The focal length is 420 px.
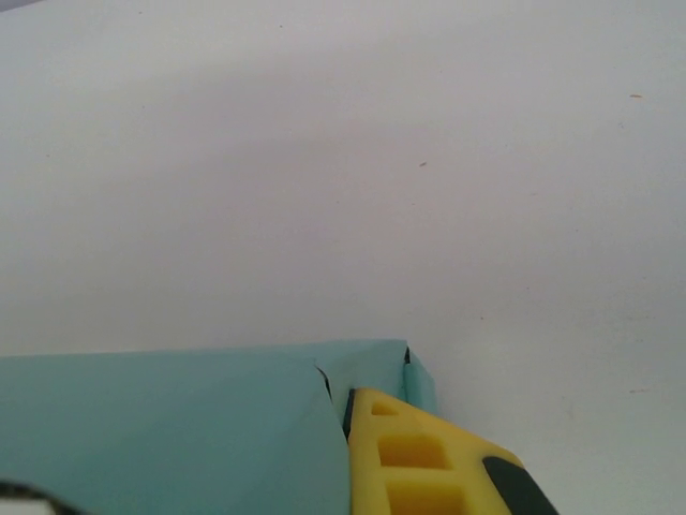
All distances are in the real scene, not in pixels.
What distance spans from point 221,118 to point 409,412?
263mm

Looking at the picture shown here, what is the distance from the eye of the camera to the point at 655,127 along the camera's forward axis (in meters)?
0.23

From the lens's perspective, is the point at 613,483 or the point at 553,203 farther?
the point at 553,203

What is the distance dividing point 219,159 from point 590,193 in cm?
22.3

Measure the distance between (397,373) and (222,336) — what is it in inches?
3.85

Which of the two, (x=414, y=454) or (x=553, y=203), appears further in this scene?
(x=553, y=203)

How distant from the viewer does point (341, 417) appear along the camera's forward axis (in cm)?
7.7

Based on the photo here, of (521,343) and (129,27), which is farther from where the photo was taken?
(129,27)

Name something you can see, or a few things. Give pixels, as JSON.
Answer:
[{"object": "teal wall", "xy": [162, 430]}]

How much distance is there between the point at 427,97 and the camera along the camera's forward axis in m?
0.26

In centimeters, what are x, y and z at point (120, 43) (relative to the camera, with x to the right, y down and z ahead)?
(-18.4, -17.4, 33.9)

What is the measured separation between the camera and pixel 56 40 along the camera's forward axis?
35.6 centimetres

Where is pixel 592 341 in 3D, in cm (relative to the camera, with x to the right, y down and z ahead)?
(11.6, 4.0, 19.6)

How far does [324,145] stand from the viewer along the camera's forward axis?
0.27 meters

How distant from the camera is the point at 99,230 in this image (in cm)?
27.4

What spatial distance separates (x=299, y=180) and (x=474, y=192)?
0.340 feet

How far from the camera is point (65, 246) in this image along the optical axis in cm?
27.4

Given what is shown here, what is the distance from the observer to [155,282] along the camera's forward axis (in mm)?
251
